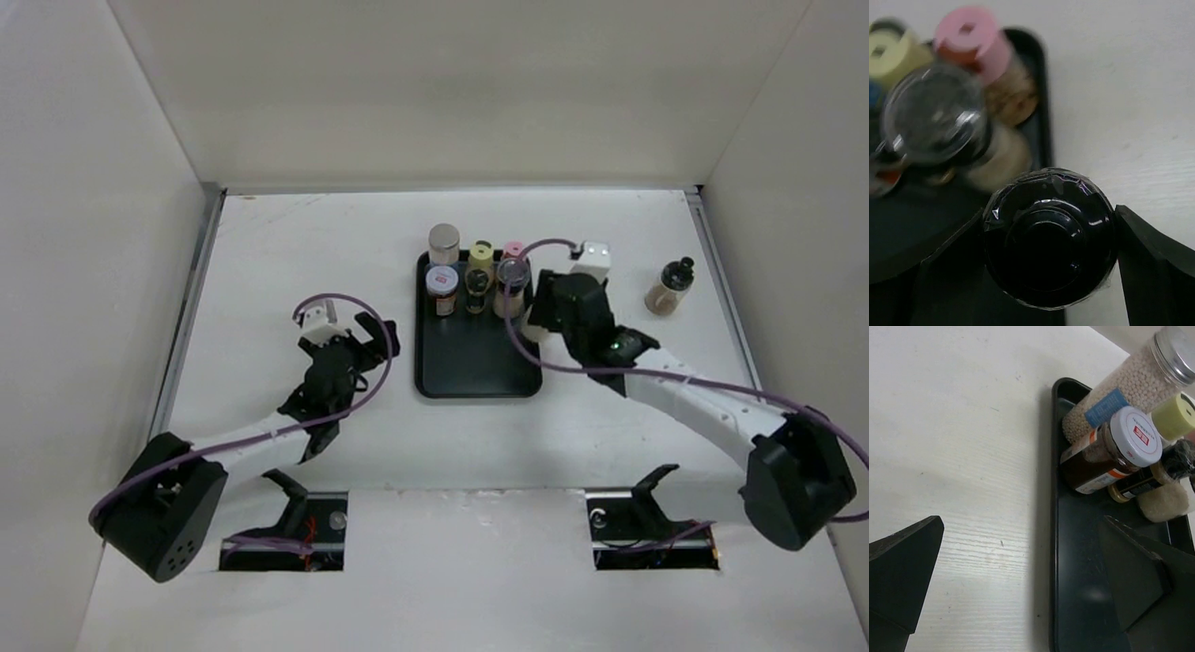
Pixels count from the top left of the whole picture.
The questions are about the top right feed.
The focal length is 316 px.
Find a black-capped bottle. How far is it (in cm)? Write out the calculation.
Location: (1050, 236)
Edge pixels: (1043, 169), (1056, 309)
Span in pixels = sqrt((1056 - 1043)^2 + (309 - 169)^2) = 141 px
Actual span ≈ 5.7 cm
Distance = focal length * actual span / span in pixels = 316 * 5.7 / 141 = 12.8 cm
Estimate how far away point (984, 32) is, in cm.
21.8
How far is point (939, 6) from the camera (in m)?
0.363
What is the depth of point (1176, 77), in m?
0.306
